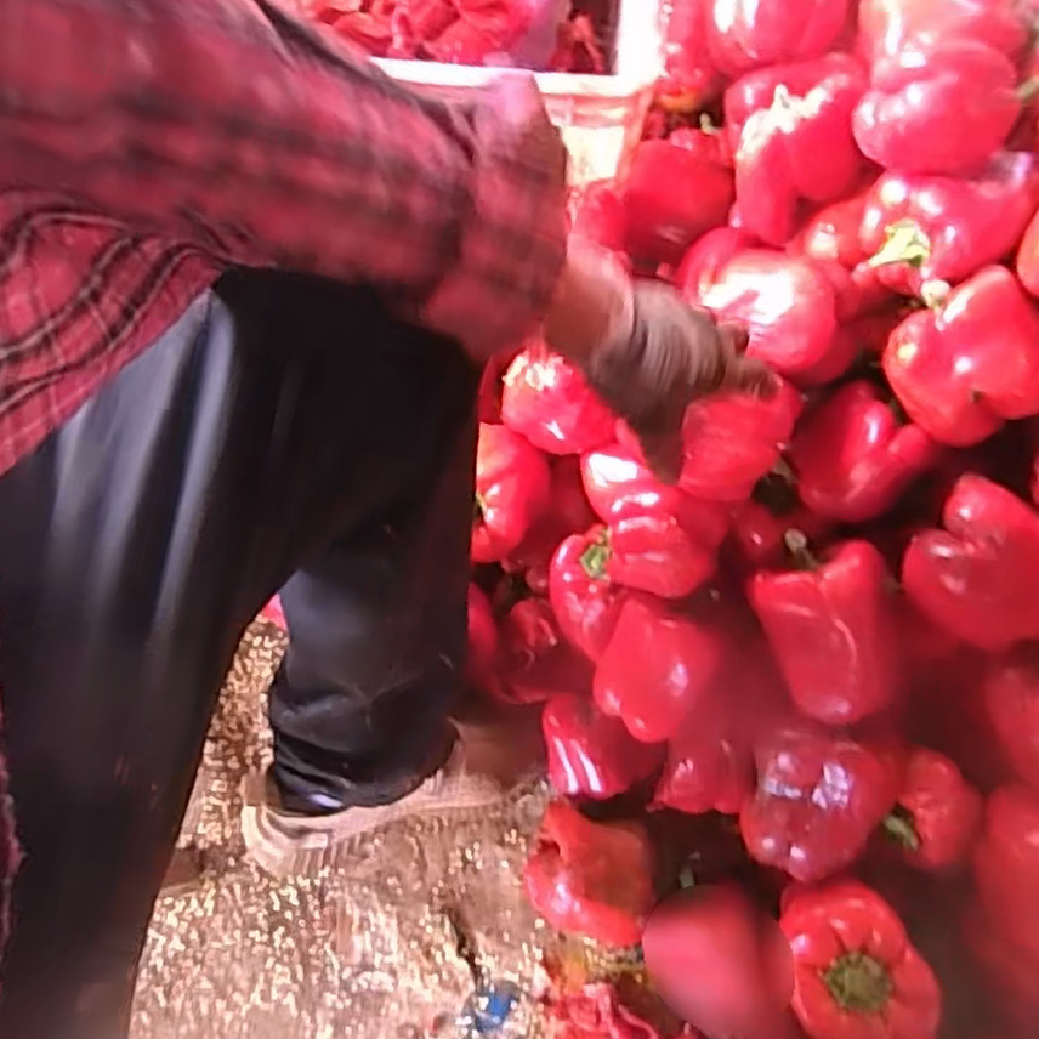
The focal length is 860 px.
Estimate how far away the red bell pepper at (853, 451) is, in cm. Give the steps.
Opposite edges: (803, 505), (899, 409)
True size ≈ 9.5 cm
Size in the image = √((899 − 803)² + (505 − 409)²) = 136 px
Depth = focal length × true size / size in the image = 860 × 9.5 / 136 = 60.1 cm
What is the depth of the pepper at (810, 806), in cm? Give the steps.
Opposite edges: (837, 737), (798, 881)
True size ≈ 10.4 cm
Size in the image = √((837 − 798)² + (881 − 737)²) = 149 px
Depth = focal length × true size / size in the image = 860 × 10.4 / 149 = 60.0 cm
